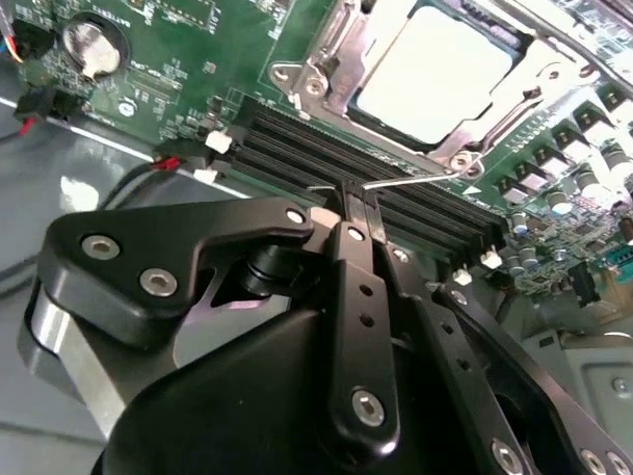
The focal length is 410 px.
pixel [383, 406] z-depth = 6.6 centimeters.
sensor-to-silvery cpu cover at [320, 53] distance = 14.1 centimeters.
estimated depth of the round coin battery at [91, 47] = 14.7 centimeters.
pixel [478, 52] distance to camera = 13.4 centimeters.
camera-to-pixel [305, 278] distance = 11.6 centimeters.
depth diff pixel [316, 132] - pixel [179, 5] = 3.4 centimeters.
